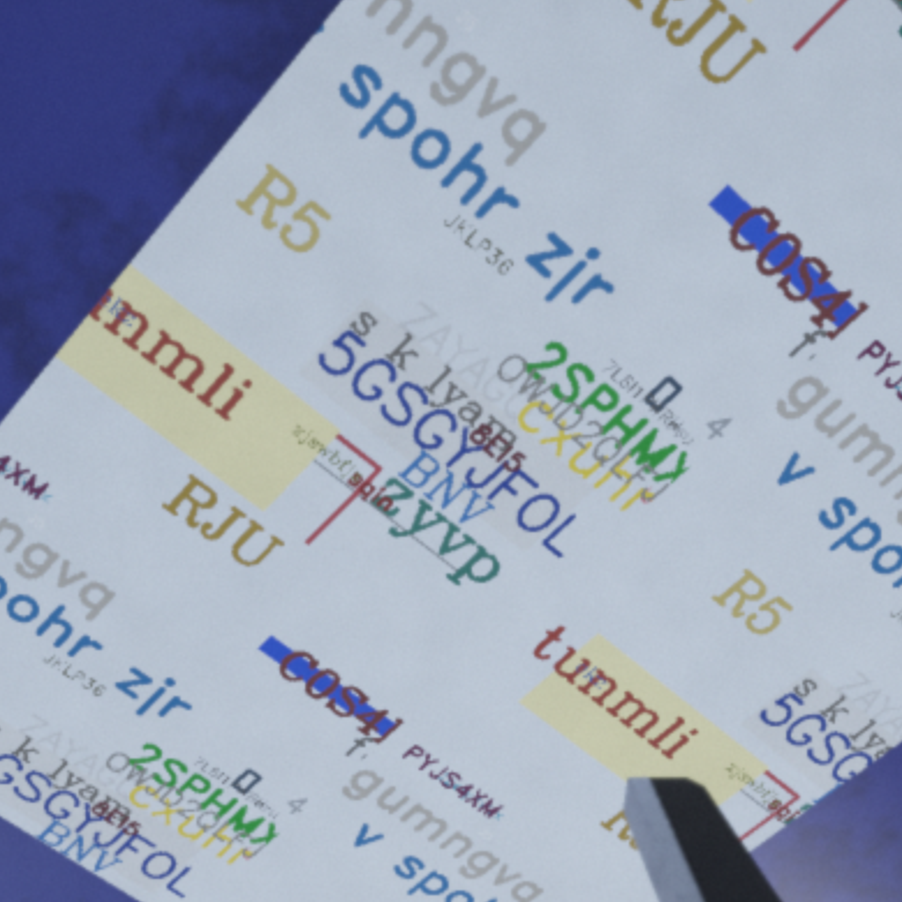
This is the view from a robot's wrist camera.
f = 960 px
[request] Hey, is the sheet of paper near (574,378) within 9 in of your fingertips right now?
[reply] Yes
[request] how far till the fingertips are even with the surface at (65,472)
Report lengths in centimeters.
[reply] 10.7 cm
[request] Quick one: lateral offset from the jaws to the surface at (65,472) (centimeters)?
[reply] Left: 4.4 cm
